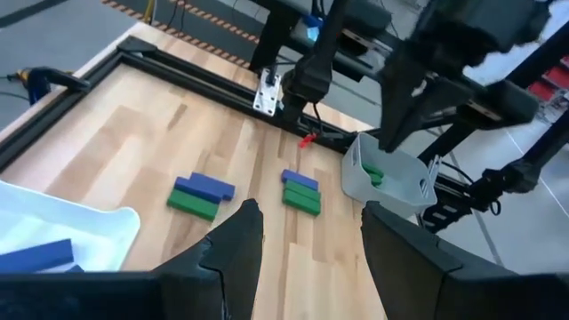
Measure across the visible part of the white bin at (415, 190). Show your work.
True size ≈ 21.9 cm
Opposite edges: (343, 157), (436, 203)
Size in the image = √((436 − 343)² + (203 − 157)²) = 104 px
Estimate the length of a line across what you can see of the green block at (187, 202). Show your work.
True size ≈ 7.3 cm
Opposite edges: (169, 196), (215, 213)
Size in the image = √((215 − 169)² + (213 − 196)²) = 49 px
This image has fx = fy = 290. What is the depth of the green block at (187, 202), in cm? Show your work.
Depth = focal length × true size ÷ size in the image = 290 × 7.3 ÷ 49 = 43.2 cm
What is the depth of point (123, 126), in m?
0.487
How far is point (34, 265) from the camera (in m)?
0.304
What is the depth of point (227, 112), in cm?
62.6
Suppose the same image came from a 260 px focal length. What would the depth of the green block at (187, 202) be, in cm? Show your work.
Depth = focal length × true size ÷ size in the image = 260 × 7.3 ÷ 49 = 38.7 cm
